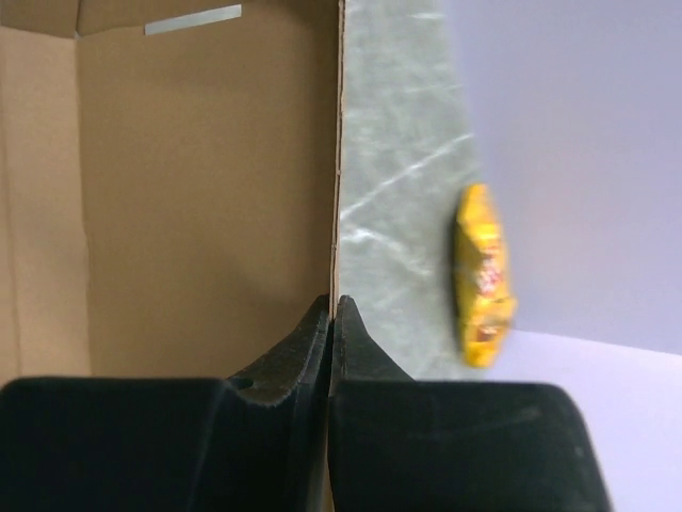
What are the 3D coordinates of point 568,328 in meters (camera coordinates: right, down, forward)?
(0.362, 0.122, 0.687)

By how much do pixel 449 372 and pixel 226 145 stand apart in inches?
18.74

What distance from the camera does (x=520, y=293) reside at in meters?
0.70

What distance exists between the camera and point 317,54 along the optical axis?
0.464ft

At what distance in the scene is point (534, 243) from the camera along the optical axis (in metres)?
0.63

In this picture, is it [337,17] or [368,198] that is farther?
[368,198]

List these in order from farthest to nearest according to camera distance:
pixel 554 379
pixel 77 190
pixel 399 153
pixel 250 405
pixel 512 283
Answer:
pixel 512 283, pixel 554 379, pixel 399 153, pixel 77 190, pixel 250 405

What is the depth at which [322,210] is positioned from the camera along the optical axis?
148 millimetres

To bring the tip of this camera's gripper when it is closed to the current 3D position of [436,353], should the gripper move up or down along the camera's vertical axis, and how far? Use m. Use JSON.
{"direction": "down", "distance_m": 0.105}

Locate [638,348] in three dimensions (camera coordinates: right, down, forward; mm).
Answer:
(442, 144, 634)

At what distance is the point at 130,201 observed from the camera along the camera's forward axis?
180 mm

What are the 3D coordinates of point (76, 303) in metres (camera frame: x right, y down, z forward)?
(-0.127, 0.023, 0.194)

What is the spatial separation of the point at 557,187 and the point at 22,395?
0.61 m

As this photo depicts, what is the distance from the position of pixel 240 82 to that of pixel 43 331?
14.4 cm

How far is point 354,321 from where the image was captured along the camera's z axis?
115 mm

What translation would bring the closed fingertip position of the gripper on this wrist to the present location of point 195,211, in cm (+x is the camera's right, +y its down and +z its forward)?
(-5.6, -3.5, 1.7)

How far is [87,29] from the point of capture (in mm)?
178

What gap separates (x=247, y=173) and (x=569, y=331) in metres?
0.69

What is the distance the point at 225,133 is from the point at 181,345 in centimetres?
8.9

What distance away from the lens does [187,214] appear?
0.17 meters

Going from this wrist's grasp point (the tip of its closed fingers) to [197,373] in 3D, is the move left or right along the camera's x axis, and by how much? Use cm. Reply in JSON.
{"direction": "left", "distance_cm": 5.9}

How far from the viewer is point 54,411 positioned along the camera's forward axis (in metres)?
0.03

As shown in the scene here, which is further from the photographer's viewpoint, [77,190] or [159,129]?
[77,190]

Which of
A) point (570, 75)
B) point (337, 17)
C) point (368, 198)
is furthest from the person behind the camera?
point (570, 75)

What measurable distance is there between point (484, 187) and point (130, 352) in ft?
1.77

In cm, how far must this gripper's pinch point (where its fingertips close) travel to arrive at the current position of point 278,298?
2.3

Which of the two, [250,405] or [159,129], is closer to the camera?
[250,405]
